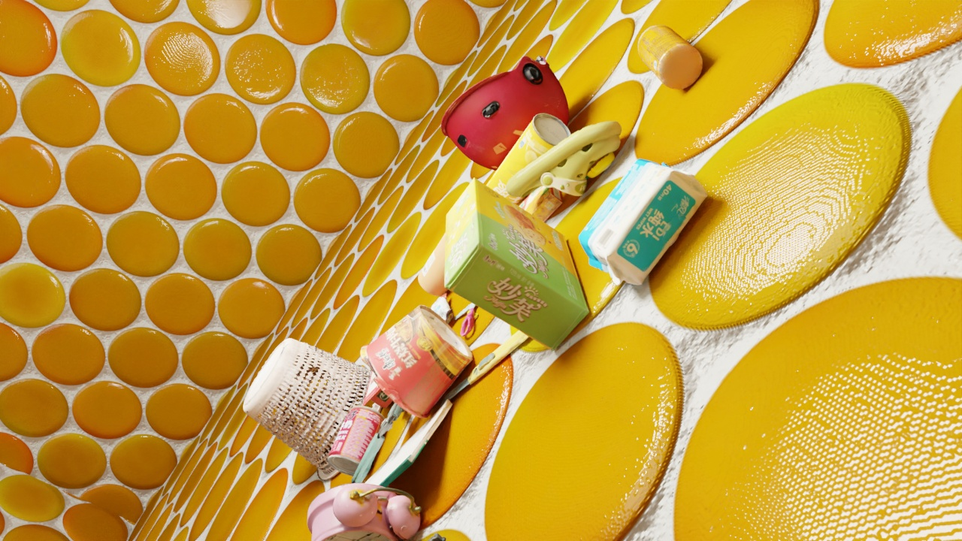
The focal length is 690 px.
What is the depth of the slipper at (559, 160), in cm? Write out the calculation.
Edges: (512, 198), (619, 123)
Physical size parallel to the image plane ≈ 18.8 cm
Size in the image = √((619 − 512)² + (198 − 123)²) = 131 px
Distance = focal length × physical size ÷ size in the image = 690 × 18.8 ÷ 131 = 99.0 cm
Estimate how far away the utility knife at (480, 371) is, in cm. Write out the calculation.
Edges: (442, 400), (525, 333)
Physical size parallel to the image plane ≈ 14.2 cm
Size in the image = √((525 − 442)² + (400 − 333)²) = 107 px
Distance = focal length × physical size ÷ size in the image = 690 × 14.2 ÷ 107 = 91.6 cm
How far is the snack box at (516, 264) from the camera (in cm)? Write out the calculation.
Edges: (446, 222), (589, 312)
Physical size parallel to the image plane ≈ 20.9 cm
Size in the image = √((589 − 446)² + (312 − 222)²) = 169 px
Distance = focal length × physical size ÷ size in the image = 690 × 20.9 ÷ 169 = 85.3 cm
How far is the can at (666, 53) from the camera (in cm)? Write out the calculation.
Edges: (644, 31), (695, 81)
Physical size parallel to the image plane ≈ 9.9 cm
Size in the image = √((695 − 644)² + (81 − 31)²) = 71 px
Distance = focal length × physical size ÷ size in the image = 690 × 9.9 ÷ 71 = 96.2 cm
